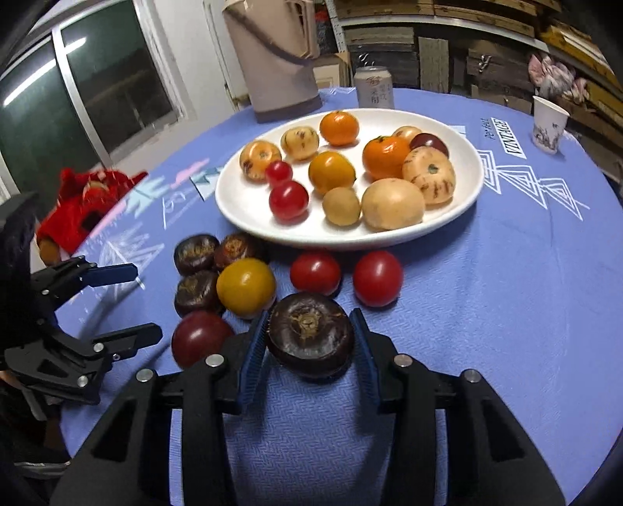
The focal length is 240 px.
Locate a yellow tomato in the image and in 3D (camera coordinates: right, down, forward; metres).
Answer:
(246, 286), at (-0.034, 0.017, 0.131)

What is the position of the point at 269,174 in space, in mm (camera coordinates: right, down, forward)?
(-37, -78, 217)

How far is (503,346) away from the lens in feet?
0.32

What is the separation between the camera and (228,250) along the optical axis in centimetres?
17.0

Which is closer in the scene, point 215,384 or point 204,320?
point 215,384

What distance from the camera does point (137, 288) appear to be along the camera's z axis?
0.649ft

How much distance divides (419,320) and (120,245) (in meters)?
0.36

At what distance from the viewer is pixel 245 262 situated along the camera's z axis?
0.14m

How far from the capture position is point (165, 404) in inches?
2.41

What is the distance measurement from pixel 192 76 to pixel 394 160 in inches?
58.98

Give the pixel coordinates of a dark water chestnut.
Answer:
(310, 335)

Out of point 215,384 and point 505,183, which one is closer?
point 215,384

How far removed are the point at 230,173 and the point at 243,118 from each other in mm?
404

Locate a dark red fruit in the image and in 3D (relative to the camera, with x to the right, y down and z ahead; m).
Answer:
[201, 337], at (-0.056, 0.042, 0.111)

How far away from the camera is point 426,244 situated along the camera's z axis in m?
0.16

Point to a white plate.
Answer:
(460, 202)

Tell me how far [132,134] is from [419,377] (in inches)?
62.33

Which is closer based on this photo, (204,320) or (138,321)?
(204,320)

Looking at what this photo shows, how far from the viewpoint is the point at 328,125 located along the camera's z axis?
24.8 centimetres

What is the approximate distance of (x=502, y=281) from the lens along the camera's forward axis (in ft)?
0.40

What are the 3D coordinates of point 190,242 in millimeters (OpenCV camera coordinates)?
(-101, -12, 188)
